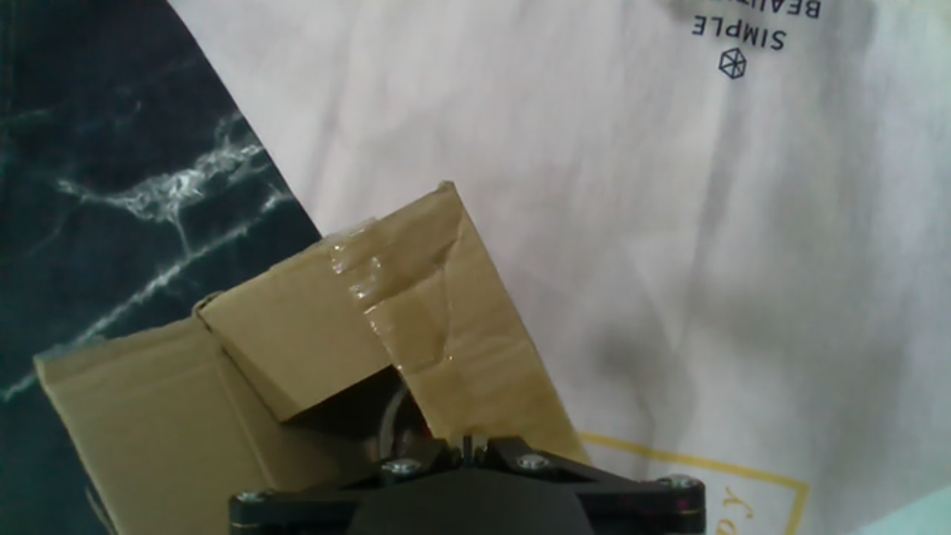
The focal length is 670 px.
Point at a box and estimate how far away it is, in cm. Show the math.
Pixel: (186, 399)
Edges: (102, 503), (519, 320)
Span in the image = √((519 - 102)² + (503 - 320)²) = 455 px
Actual span ≈ 14.1 cm
Distance = focal length × actual span / span in the image = 670 × 14.1 / 455 = 20.8 cm
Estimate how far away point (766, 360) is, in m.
0.378
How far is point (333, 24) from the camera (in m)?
0.397
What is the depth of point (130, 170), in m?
0.397
